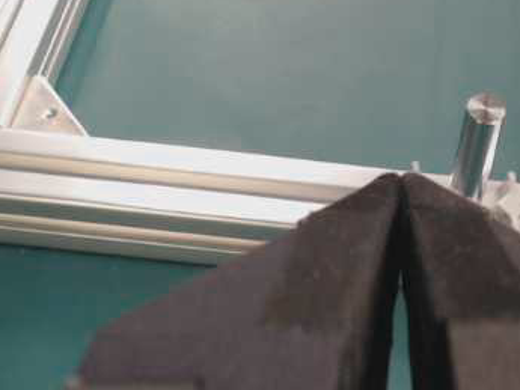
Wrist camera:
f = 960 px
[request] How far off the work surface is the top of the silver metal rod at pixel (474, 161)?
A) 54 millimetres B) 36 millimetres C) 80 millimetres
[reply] C
